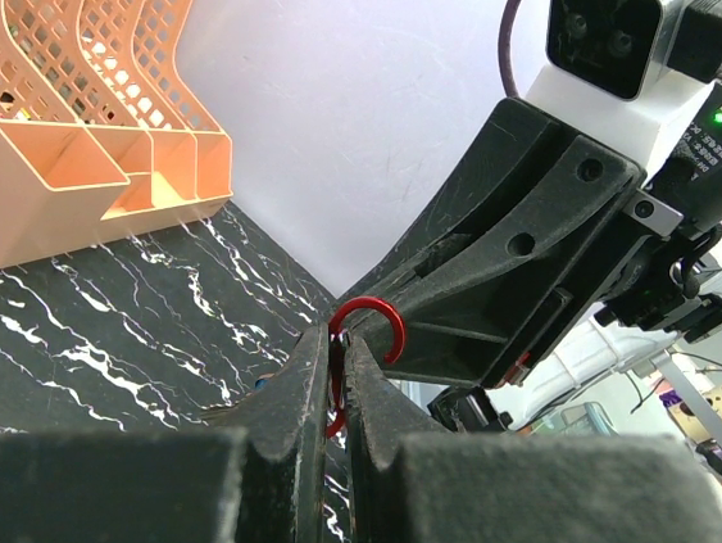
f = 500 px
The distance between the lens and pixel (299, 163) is 74.1 centimeters.
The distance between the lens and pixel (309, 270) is 78.0 centimeters.
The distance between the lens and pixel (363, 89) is 69.4 centimeters.
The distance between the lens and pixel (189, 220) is 60.0 centimeters.
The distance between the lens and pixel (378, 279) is 17.1 centimeters.
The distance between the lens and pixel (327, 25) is 66.3 centimeters.
